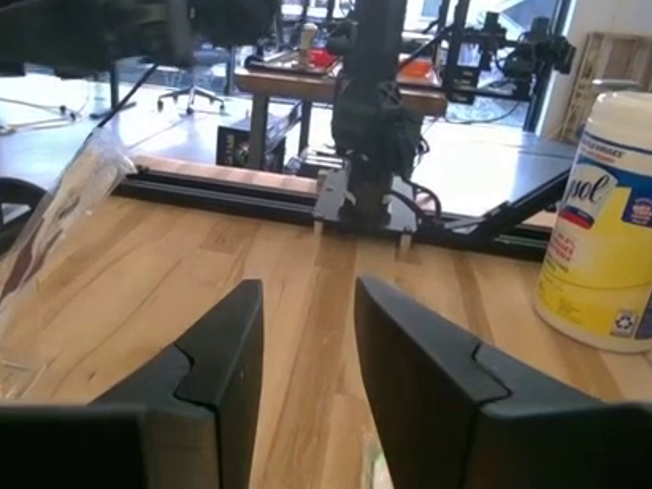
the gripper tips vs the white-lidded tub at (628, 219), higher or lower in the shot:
Lower
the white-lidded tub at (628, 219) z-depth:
15.9 inches
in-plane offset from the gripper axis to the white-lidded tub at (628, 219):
Right: 10.9 inches; down: 3.6 inches
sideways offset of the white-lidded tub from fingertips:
Right: 10.9 inches
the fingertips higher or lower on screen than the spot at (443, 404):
Higher
